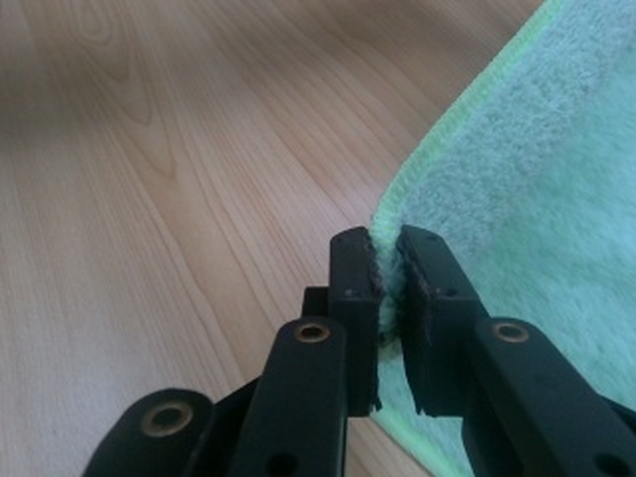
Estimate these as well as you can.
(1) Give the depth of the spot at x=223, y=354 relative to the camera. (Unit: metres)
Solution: 0.165 m
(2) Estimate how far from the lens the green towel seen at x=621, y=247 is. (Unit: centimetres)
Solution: 16.3 cm
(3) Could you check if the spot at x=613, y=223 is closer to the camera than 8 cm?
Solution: no
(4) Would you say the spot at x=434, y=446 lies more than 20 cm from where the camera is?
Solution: no
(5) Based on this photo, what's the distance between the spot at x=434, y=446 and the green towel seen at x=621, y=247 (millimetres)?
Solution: 109 mm
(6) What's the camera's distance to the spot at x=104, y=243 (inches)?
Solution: 7.7 in
